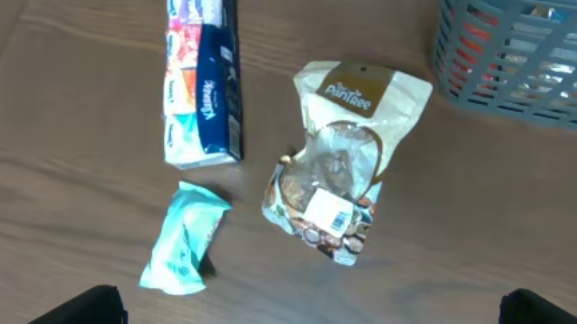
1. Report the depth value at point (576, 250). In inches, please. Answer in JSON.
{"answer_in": 17.3}
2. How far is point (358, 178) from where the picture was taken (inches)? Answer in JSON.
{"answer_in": 18.9}
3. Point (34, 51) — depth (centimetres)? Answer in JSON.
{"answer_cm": 60.7}
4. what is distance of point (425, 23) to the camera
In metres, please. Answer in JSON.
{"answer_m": 0.533}
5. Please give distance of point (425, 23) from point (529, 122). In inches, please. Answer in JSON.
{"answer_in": 6.8}
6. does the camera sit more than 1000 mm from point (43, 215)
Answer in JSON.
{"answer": false}
